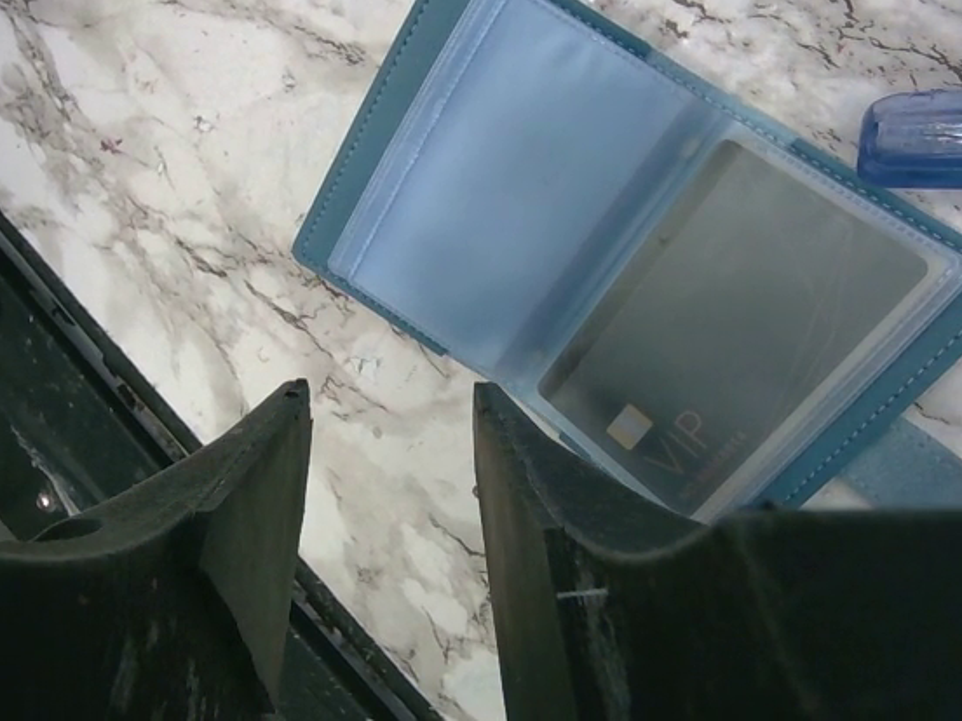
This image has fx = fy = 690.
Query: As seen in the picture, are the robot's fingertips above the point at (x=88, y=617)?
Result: Yep.
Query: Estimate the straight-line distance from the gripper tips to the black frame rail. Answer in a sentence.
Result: From the fingertips, the distance to the black frame rail comes to 10.2 inches.
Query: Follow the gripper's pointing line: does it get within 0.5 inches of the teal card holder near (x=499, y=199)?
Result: Nope
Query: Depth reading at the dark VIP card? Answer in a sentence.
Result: Seen from the camera, the dark VIP card lies at a depth of 6.6 inches.
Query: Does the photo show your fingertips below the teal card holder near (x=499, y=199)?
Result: Yep.
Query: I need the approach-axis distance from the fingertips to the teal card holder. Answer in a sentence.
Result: Moving straight along its axis, the tool tip reaches the level of the teal card holder after 2.4 inches.
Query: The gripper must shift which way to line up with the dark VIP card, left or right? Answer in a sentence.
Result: The dark VIP card lies to the gripper's right.
